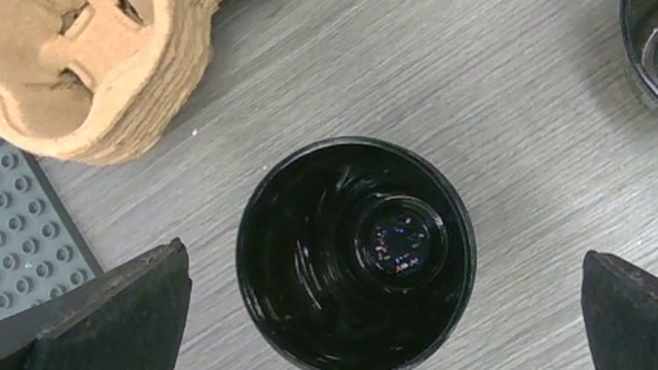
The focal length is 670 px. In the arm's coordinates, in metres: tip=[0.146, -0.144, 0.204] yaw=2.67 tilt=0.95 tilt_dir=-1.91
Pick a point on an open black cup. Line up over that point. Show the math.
Open black cup: at (355, 257)
Spot straight below the gripper: (451, 247)
Gap right in the picture ≈ -0.047 m
Gap up in the picture ≈ -0.005 m
Picture right, in the arm's axes = (cos(yaw), sin(yaw)) = (cos(2.67), sin(2.67)) = (-0.891, 0.454)
Picture up, in the arm's axes = (-sin(yaw), cos(yaw)) = (-0.454, -0.891)
Move = gap right · picture right + gap up · picture up = -0.047 · (-0.891, 0.454) + (-0.005) · (-0.454, -0.891) = (0.044, -0.017) m
Target = tip + move = (0.146, -0.144) + (0.044, -0.017) = (0.190, -0.161) m
Length of the move = √(0.044² + (-0.017)²) = 0.047 m
Lined up before the move (within 0.02 m)? 0.047 ≥ 0.02, so no
